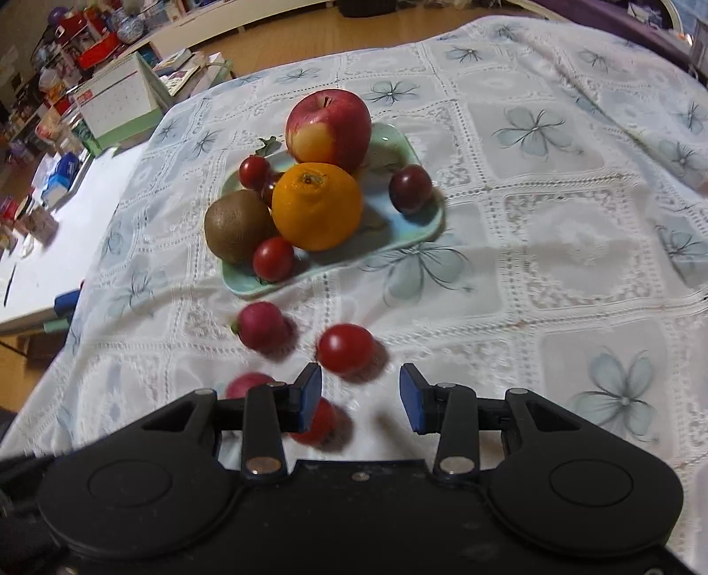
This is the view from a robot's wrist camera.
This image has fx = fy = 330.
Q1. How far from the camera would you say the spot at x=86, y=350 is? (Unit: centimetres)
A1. Measured from the camera, the spot at x=86, y=350 is 24.3 centimetres away.

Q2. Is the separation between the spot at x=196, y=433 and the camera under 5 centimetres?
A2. No.

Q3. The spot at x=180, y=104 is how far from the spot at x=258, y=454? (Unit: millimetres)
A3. Taking depth into account, the spot at x=258, y=454 and the spot at x=180, y=104 are 743 millimetres apart.

